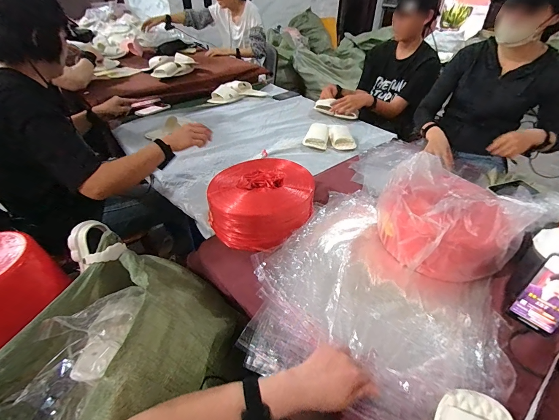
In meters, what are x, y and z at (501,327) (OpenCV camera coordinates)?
(0.449, 0.237, 0.582)

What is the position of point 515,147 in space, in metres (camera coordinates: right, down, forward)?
(0.839, -0.221, 1.023)

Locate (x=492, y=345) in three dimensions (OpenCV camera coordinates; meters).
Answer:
(0.400, 0.254, 0.542)

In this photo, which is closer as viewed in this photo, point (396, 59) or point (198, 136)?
point (198, 136)

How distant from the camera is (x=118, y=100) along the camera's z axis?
1326 mm

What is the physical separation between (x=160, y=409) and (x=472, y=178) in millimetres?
1144

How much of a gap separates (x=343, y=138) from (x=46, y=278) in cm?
110.6

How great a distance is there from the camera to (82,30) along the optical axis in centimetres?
93.6

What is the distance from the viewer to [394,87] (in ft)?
5.559

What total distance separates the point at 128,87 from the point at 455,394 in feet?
5.886

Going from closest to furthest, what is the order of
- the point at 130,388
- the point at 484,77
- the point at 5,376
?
the point at 130,388
the point at 5,376
the point at 484,77

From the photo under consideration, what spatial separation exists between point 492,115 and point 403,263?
0.907m

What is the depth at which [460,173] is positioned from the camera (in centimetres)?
106.1

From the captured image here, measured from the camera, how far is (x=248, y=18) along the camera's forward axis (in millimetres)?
2093

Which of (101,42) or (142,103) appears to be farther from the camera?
(101,42)

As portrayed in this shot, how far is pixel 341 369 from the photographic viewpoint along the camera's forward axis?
41.6 cm

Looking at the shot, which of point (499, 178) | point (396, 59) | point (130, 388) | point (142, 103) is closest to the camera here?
point (130, 388)

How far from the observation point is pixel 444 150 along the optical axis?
110.8 cm

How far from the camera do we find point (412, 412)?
1.509 ft

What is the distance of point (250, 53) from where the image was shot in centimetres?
221.6

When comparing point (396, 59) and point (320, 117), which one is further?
point (396, 59)

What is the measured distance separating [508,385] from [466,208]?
31.7 centimetres
